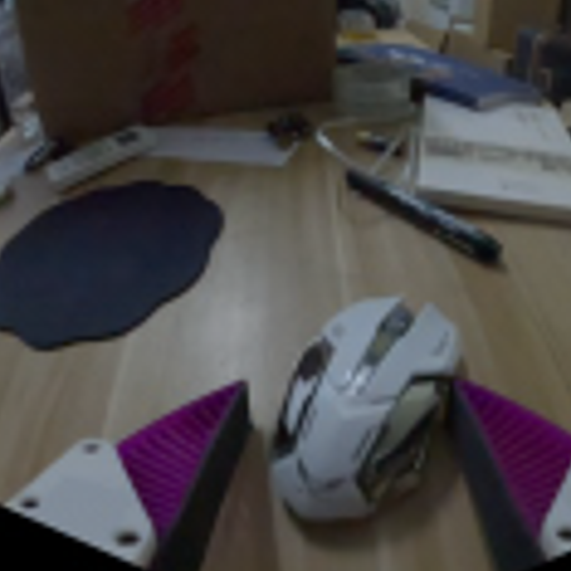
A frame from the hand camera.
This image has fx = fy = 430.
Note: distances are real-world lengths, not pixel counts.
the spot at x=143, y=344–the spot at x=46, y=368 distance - 71 mm
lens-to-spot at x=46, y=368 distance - 239 mm
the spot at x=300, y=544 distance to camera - 158 mm
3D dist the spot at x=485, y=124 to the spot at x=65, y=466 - 463 mm
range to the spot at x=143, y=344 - 251 mm
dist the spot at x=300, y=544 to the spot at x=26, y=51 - 586 mm
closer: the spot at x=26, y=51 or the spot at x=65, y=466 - the spot at x=65, y=466
